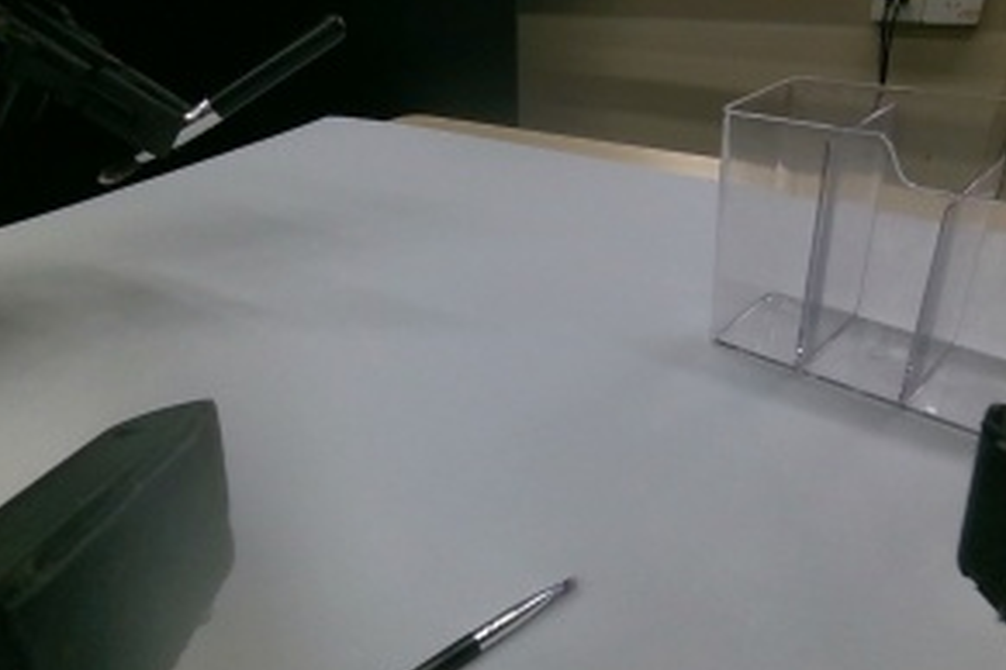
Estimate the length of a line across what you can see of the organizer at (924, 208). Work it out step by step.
True size ≈ 11.6 cm
Edges: (918, 408), (950, 95)
Apparent size = √((950 - 918)² + (408 - 95)²) = 315 px
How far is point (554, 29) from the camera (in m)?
1.720
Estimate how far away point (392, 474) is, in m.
0.272
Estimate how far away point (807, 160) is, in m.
0.261
